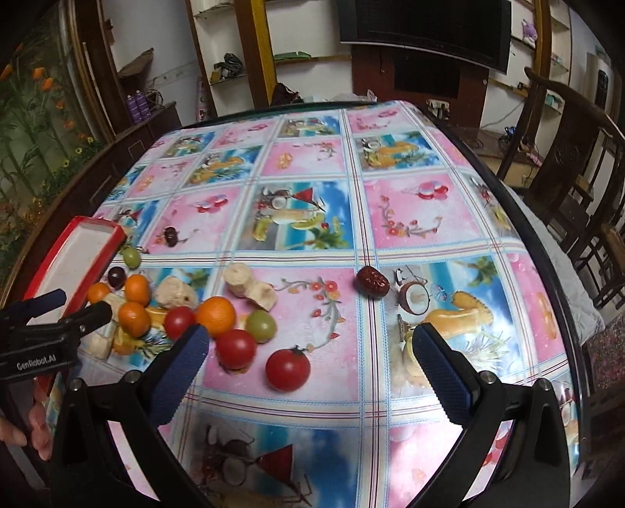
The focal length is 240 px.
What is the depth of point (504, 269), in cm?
18.4
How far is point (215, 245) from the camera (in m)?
0.261
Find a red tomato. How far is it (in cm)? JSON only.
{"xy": [287, 367], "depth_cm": 15.0}
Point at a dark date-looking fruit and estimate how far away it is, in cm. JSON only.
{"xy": [372, 281], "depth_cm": 19.4}
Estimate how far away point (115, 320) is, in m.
0.187
